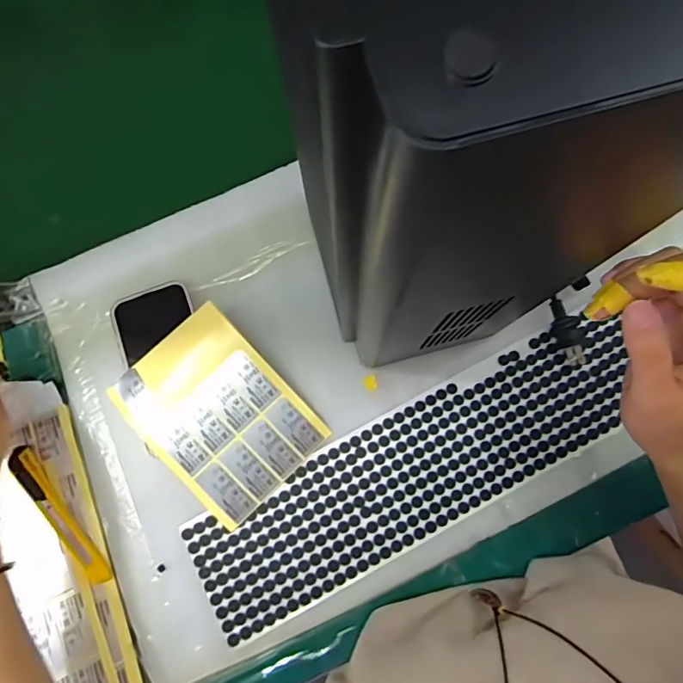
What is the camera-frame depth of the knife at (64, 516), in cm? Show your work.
Opposite edges: (13, 448), (104, 583)
Actual span across the view ≈ 14.3 cm
Span in pixels = √((104 − 13)² + (583 − 448)²) = 163 px
Focal length ≈ 480 px
Depth = focal length × actual span / span in pixels = 480 × 14.3 / 163 = 42.1 cm
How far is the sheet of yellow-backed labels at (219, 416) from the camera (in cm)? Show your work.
Opposite edges: (151, 349), (280, 486)
Actual span across the view ≈ 16.2 cm
Span in pixels = √((280 − 151)² + (486 − 349)²) = 188 px
Depth = focal length × actual span / span in pixels = 480 × 16.2 / 188 = 41.4 cm
